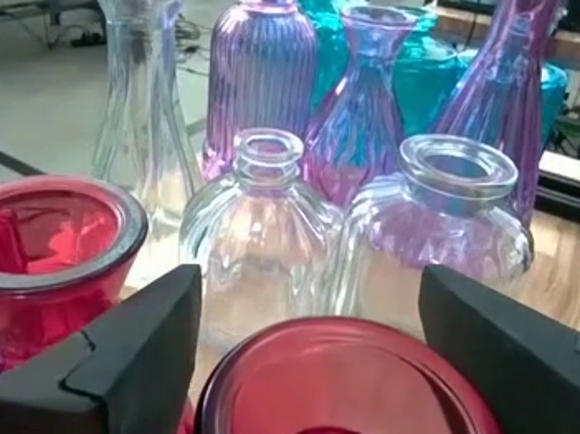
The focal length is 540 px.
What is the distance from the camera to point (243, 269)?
0.650ft

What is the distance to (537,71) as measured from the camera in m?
0.238

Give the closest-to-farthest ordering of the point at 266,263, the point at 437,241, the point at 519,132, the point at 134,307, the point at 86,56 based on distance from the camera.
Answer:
the point at 134,307
the point at 437,241
the point at 266,263
the point at 519,132
the point at 86,56

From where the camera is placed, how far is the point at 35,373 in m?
0.062

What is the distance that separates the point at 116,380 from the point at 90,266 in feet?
0.100

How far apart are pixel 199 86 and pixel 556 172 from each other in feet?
8.918

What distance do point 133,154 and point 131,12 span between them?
0.058 meters

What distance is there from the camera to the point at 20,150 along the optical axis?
230.0cm

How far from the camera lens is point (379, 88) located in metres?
0.267

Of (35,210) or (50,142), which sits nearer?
(35,210)

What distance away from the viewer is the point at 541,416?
0.071 meters

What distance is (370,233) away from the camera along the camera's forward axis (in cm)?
17.1

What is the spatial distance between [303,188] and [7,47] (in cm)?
385.1

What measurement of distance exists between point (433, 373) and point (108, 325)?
52 mm

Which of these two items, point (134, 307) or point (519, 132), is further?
point (519, 132)

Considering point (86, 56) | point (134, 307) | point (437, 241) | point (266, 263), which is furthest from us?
point (86, 56)

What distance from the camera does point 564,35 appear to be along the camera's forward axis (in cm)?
150.2

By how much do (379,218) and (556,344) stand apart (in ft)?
0.327

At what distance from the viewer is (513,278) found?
167mm

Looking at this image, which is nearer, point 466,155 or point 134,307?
point 134,307

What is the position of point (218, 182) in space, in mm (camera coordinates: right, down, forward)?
(-28, -14, 208)

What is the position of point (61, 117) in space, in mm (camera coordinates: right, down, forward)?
(-1141, -496, 2610)

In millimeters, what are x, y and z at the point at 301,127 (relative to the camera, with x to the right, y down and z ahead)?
(6, -49, 290)
